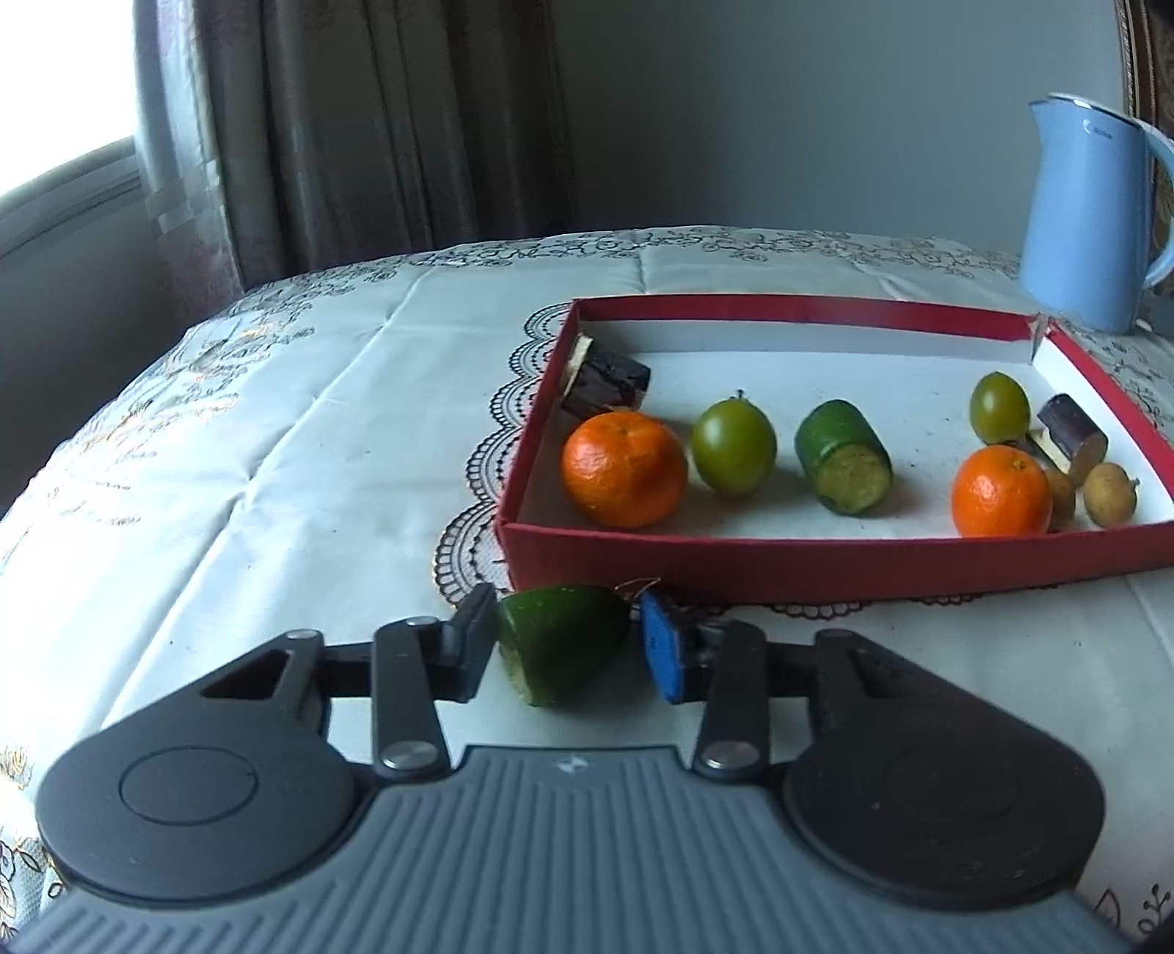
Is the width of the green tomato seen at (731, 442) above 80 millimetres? No.
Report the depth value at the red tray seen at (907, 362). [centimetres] About 27.5 centimetres.
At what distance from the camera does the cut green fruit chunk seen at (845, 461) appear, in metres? About 0.179 metres.
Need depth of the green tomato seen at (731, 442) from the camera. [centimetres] About 19.1 centimetres.
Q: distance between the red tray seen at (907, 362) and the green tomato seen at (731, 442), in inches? About 6.8 inches.
